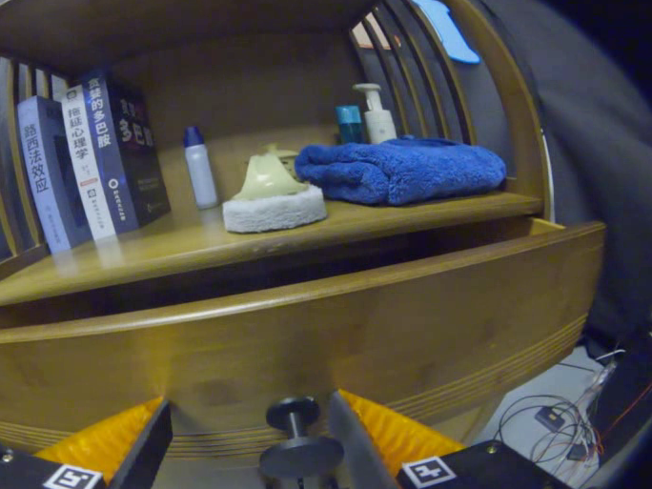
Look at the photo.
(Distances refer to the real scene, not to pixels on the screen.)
**how far between pixel column 22, row 420 and pixel column 412, row 132
Reply in plain English.**
Measured point to point, pixel column 22, row 420 and pixel column 412, row 132 are 0.585 m apart.

**how far between pixel column 83, row 100 and pixel column 202, row 377
Reply in plain English.**
Measured point to point, pixel column 83, row 100 and pixel column 202, row 377 are 0.409 m apart.

**how far between pixel column 239, row 100 and pixel column 252, row 327
Reply in plain English.**
Measured point to point, pixel column 239, row 100 and pixel column 252, row 327 are 0.492 m apart.

**For this image, determine the depth of pixel column 252, row 327. Reply in plain English.**
The image puts pixel column 252, row 327 at a depth of 0.120 m.

**From the camera's point of view, which is nearer: pixel column 103, row 71 or pixel column 22, row 420? Reply in plain English.**
For pixel column 103, row 71 versus pixel column 22, row 420, closer to the camera is pixel column 22, row 420.

